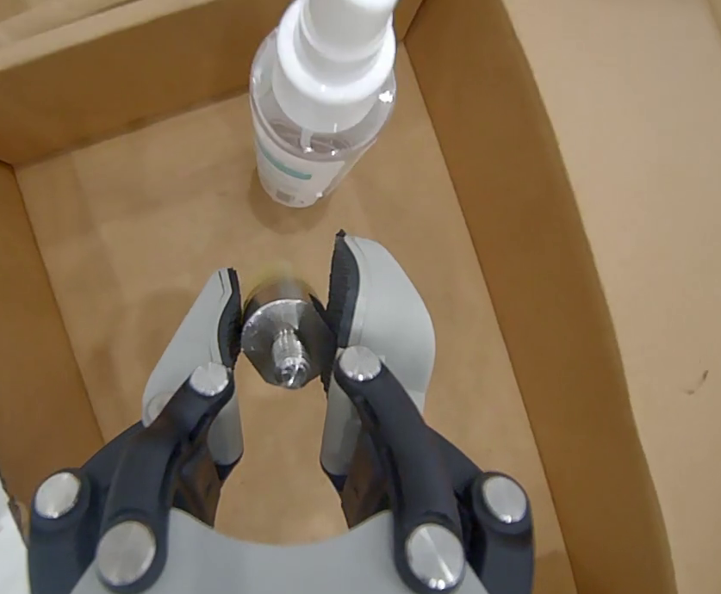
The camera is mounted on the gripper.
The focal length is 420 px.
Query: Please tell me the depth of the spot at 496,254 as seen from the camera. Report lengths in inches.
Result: 8.0
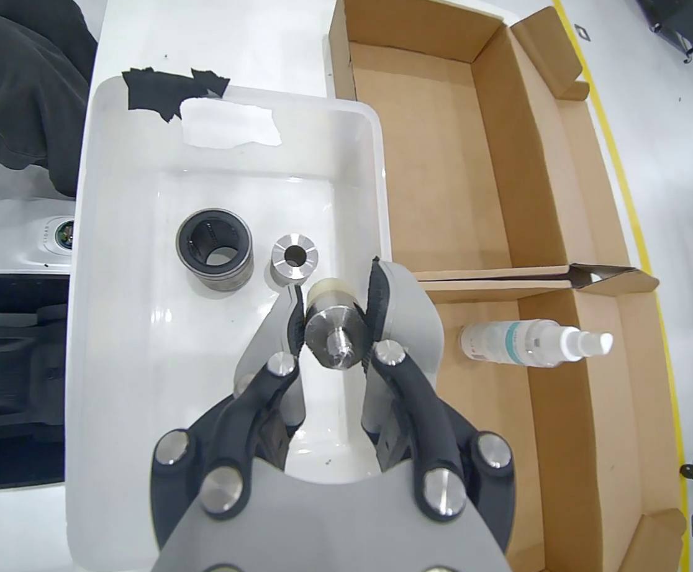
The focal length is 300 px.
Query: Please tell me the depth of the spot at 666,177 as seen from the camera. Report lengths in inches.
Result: 65.3
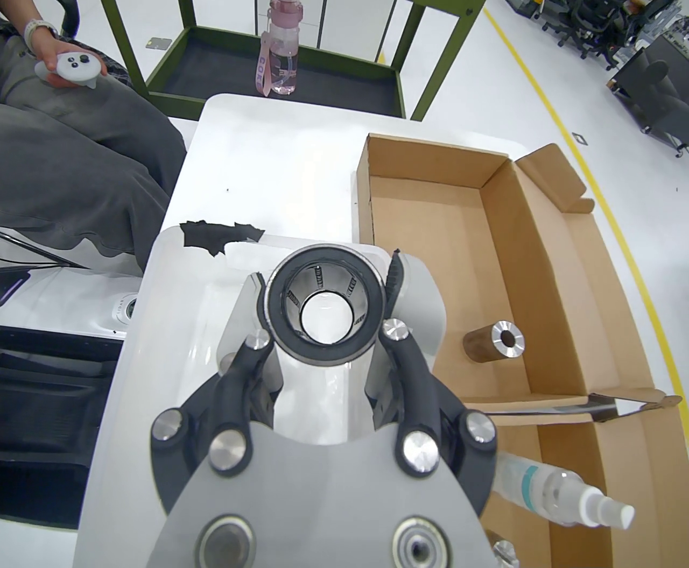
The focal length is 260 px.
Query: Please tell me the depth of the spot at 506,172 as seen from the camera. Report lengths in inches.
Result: 14.2
